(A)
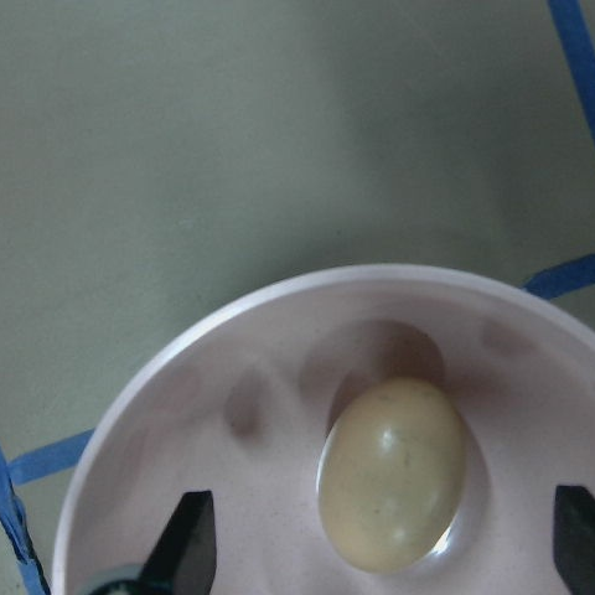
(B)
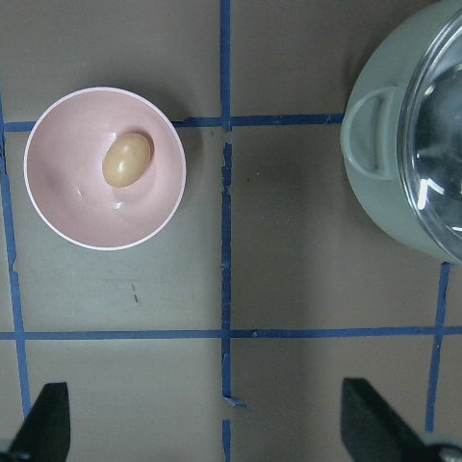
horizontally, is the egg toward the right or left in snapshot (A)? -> right
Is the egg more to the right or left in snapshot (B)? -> left
